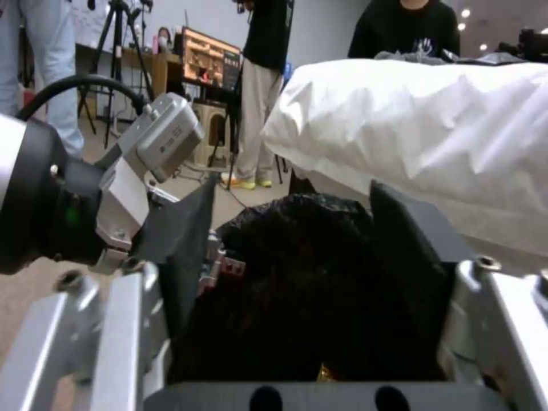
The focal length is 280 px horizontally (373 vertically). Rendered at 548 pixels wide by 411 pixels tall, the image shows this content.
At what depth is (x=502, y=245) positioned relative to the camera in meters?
0.384

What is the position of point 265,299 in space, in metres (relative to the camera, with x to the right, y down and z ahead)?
(-0.008, 0.059, 0.230)

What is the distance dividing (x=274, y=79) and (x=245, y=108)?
0.775ft

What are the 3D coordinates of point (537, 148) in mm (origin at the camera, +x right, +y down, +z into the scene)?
(334, -54, 346)

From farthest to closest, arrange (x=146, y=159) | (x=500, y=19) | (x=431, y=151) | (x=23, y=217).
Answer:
(x=500, y=19) > (x=431, y=151) > (x=146, y=159) > (x=23, y=217)

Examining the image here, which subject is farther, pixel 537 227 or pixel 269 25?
pixel 269 25

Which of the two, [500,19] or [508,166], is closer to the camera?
[508,166]

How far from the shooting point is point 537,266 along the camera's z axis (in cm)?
36.1

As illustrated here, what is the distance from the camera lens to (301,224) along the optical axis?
224mm

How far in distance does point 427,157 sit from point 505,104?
10.8cm

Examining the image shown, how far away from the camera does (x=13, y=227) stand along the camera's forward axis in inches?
5.53

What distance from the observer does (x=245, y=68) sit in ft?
5.864

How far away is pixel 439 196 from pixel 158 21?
3.477m

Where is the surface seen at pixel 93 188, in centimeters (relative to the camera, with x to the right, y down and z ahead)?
(-10.9, -0.8, 16.4)

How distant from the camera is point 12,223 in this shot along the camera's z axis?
140 millimetres

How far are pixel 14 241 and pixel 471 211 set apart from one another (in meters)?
0.493

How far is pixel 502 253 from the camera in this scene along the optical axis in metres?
0.387

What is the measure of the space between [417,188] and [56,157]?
0.459 meters

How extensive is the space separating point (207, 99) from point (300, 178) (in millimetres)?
1653

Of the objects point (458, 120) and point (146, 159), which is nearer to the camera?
point (146, 159)

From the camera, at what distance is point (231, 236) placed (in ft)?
0.739

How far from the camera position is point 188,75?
6.680 feet

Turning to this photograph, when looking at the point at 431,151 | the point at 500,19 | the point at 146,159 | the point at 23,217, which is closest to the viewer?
the point at 23,217
